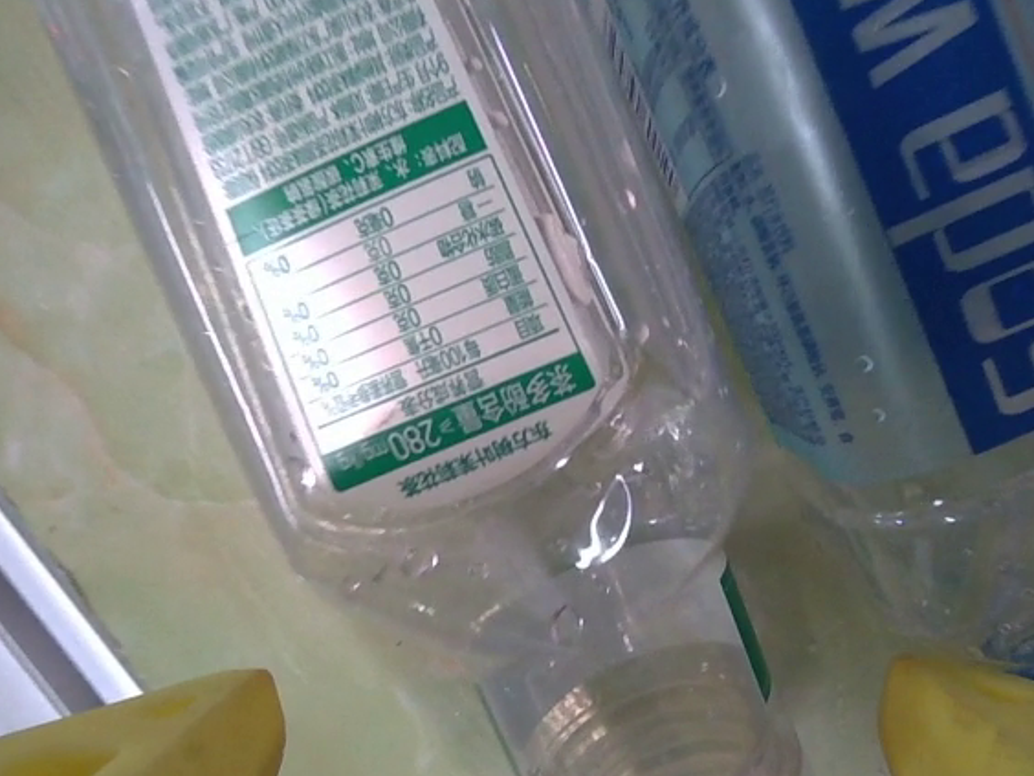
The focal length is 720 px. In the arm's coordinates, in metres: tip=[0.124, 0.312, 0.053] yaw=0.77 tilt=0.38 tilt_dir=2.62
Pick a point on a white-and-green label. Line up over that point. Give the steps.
White-and-green label: at (387, 155)
Where the gripper would land: (601, 600)
Gap right in the picture ≈ -0.017 m
Gap up in the picture ≈ 0.066 m
Picture right, in the arm's axes = (cos(yaw), sin(yaw)) = (cos(0.77), sin(0.77)) = (0.718, 0.696)
Picture up, in the arm's axes = (-sin(yaw), cos(yaw)) = (-0.696, 0.718)
Move = gap right · picture right + gap up · picture up = -0.017 · (0.718, 0.696) + 0.066 · (-0.696, 0.718) = (-0.058, 0.036) m
Target = tip + move = (0.124, 0.312) + (-0.058, 0.036) = (0.066, 0.348) m
Length of the move = √((-0.058)² + 0.036²) = 0.068 m
Lined up to begin with (within 0.02 m)? 0.068 ≥ 0.02, so no
